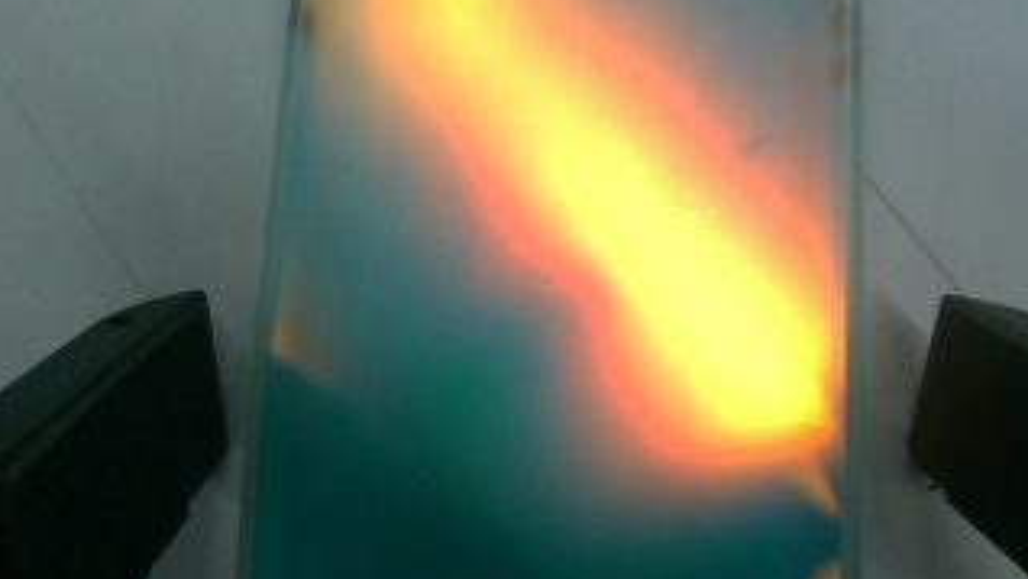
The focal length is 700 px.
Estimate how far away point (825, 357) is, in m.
0.09
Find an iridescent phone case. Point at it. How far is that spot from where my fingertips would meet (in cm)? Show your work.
Where the fingertips would meet: pixel (554, 338), depth ≈ 11.2 cm
Iridescent phone case: pixel (544, 499), depth ≈ 8.2 cm
Forward = object depth - fingertip depth = 8.2 - 11.2 = -3.0 cm
Right of the fingertips ≈ -0.4 cm
Down from the fingertips ≈ 1.7 cm
Straight-line distance = √(forward² + right² + down²) = √((-3.0)² + (-0.4)² + 1.7²) = 3.5 cm
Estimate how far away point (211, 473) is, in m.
0.08
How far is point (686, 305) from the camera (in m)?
0.09
